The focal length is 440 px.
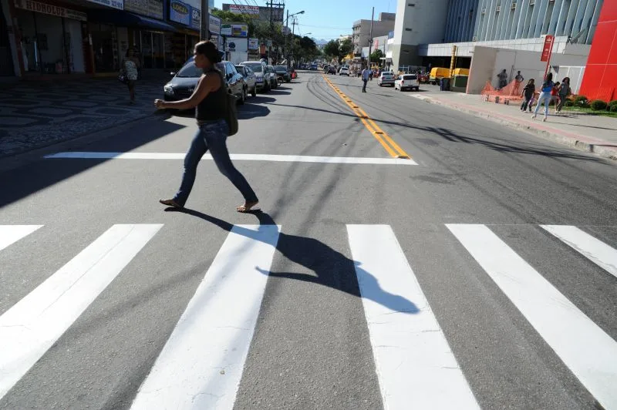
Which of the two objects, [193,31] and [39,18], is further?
[193,31]

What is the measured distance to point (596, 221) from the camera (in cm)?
561

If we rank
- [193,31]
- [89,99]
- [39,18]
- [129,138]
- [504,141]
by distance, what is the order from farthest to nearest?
[193,31]
[39,18]
[89,99]
[504,141]
[129,138]

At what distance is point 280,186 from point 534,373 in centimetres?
450

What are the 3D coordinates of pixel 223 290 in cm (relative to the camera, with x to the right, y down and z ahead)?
(-68, 69, 350)

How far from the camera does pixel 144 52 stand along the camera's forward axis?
34406 millimetres

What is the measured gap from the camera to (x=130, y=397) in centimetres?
237

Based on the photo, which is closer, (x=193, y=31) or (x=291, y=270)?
(x=291, y=270)

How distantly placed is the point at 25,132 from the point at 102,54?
21258 mm

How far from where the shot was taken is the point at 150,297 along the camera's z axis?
11.1 ft

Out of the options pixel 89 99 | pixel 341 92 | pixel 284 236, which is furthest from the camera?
pixel 341 92

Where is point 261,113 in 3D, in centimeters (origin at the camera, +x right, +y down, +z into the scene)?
(-173, -333, 1591)

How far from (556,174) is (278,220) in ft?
19.5

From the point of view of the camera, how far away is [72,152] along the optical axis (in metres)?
8.24

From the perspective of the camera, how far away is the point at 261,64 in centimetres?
2656

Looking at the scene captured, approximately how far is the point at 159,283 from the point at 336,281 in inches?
58.0

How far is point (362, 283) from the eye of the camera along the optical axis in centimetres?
370

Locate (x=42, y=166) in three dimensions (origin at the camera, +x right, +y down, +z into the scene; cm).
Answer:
(-436, -62, 714)

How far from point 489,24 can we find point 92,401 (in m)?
60.9

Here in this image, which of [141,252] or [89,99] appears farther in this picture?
[89,99]

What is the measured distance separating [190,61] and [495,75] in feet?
79.9

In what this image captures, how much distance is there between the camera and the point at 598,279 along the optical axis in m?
3.99

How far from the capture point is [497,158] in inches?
371
